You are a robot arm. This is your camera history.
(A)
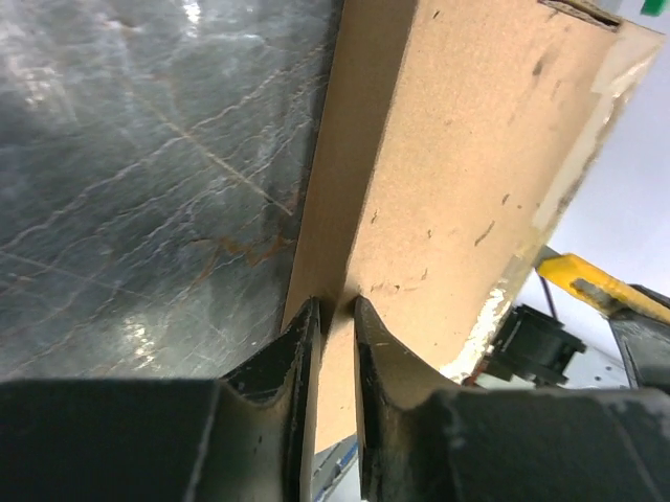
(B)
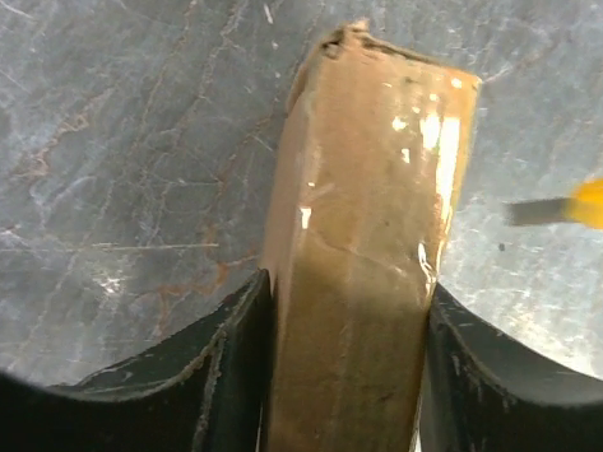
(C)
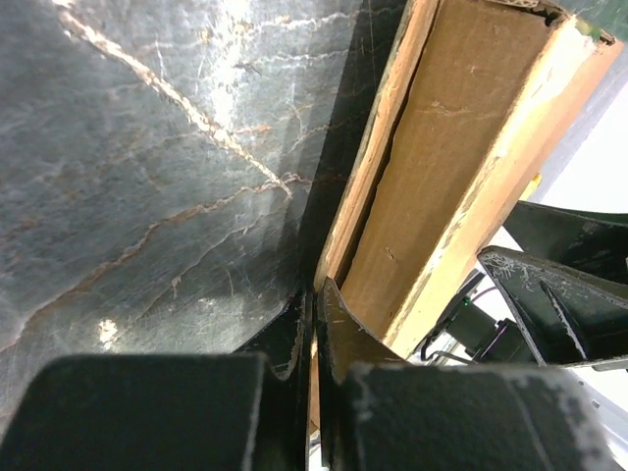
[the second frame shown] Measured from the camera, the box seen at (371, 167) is 11.1cm away.
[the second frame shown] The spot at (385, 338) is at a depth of 11.5cm.
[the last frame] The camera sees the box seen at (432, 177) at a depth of 11.8cm.
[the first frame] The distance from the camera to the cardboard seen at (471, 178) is 14.6cm.
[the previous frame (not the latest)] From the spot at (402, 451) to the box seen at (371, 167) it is 6.8cm.
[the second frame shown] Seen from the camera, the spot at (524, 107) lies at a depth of 25.4cm.
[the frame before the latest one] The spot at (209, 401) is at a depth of 8.4cm.
